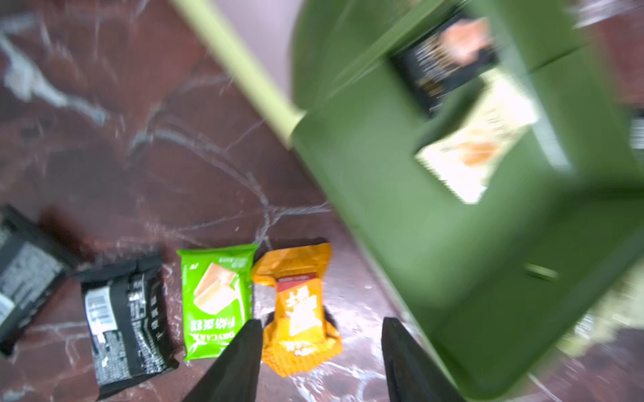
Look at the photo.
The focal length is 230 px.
I need the offset from my fingertips to the cream packet at column 477, row 139 along my own left/right, up/down and forward/back axes. Report lengths in centimetres. Reply in plain English.
For the jaws to reach the cream packet at column 477, row 139, they need to travel 11.7 cm to the right, 5.0 cm up and 10.7 cm forward.
